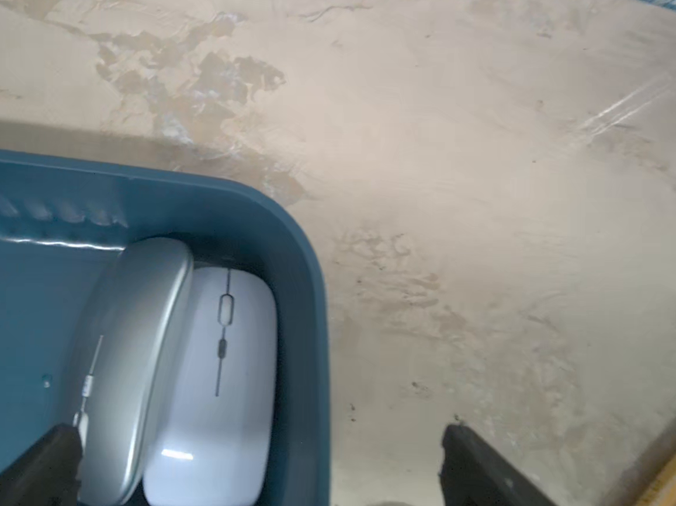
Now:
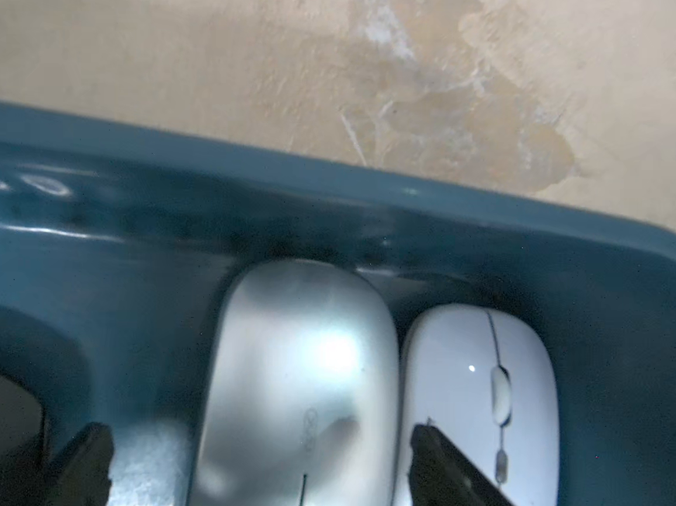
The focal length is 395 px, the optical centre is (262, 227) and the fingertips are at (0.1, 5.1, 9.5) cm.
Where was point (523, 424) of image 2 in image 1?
[241, 325]
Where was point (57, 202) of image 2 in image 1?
out of view
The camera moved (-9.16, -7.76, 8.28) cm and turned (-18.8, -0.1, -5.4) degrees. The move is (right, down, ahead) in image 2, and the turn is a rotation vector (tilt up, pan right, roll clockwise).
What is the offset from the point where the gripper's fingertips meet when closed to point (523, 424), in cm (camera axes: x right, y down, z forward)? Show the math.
Same point in image 1: (241, 325)
Lens distortion: small
Corrected for the turn = (241, 325) rotated by (18.8, 0.1, 5.4) degrees = (239, 191)
Parallax in x = 239 - 523 = -284 px
Pixels from centre = 239 - 262 = -23 px
Depth = (focal length * move right - pixels from centre * move ahead) / parallax = (395 * (-9.16) - (-23) * 8.28) / (-284) = (-3618.2 - (-190.44)) / (-284) = -3427.76 / (-284) = 12.1 cm
Right of the camera: about 8.0 cm
Down from the camera: about 5.6 cm
Offset = (right, down, depth) - fingertips = (8.0, 5.6, 12.1) - (0.1, 5.1, 9.5) = (7.9, 0.5, 2.6) cm
Between the fingers? no
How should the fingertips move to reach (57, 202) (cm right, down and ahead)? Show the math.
Same point in image 1: out of view, so can't triangulate
Depth: about 10.9 cm
Right of the camera = (x - centre x) * depth / focal length = (57 - 262) * 10.9 / 395 = -5.7 cm
Down from the camera = (y - centre y) * depth / focal length = (202 - 227) * 10.9 / 395 = -0.7 cm
Offset = (right, down, depth) - fingertips = (-5.7, -0.7, 10.9) - (0.1, 5.1, 9.5) = (-5.8, -5.8, 1.4) cm
Between the fingers? no
